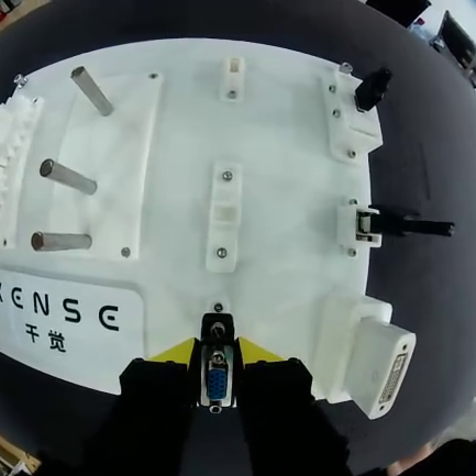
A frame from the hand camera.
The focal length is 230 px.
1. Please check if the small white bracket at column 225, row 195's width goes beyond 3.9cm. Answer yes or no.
no
